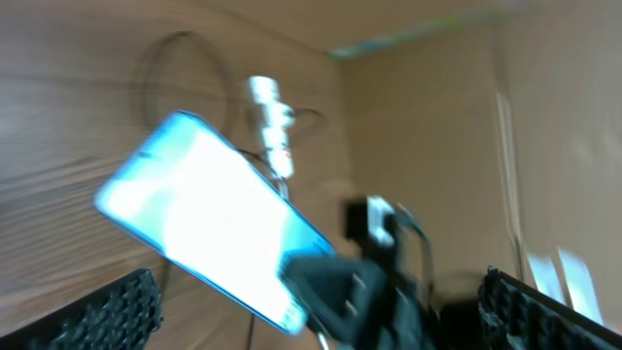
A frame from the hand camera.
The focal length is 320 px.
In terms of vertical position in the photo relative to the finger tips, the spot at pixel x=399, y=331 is further down.
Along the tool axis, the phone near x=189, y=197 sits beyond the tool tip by 3.6 inches.
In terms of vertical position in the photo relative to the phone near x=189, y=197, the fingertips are further down.
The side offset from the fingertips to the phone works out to 2.8 inches to the left.
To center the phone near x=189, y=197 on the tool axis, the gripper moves 2.8 inches to the left and 0.9 inches down.
